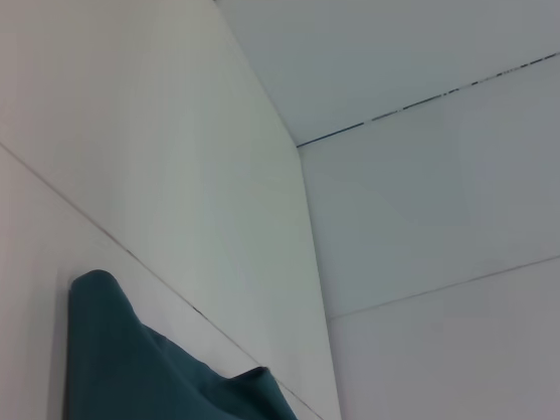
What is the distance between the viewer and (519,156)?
1.011 meters

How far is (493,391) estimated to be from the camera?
0.857 m

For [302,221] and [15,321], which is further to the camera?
[302,221]

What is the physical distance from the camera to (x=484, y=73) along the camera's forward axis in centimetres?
110.7

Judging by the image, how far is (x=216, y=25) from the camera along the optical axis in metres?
0.934

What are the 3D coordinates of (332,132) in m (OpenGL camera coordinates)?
(0.101, 0.152, -1.190)

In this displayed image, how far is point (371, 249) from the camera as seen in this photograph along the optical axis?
1047 millimetres

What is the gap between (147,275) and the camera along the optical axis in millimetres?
483

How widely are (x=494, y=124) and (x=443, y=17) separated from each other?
0.660 ft

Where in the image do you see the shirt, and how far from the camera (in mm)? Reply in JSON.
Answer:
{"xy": [153, 392], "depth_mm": 353}

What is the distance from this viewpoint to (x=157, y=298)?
486mm

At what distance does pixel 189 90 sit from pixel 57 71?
0.275m

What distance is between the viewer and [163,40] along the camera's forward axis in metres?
0.689

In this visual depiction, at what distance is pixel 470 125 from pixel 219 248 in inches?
24.11

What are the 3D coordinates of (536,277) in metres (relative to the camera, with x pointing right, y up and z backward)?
(0.375, -0.100, -0.906)

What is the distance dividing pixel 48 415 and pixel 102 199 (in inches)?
6.77

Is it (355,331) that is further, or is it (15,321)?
(355,331)

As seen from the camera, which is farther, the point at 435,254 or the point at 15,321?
the point at 435,254
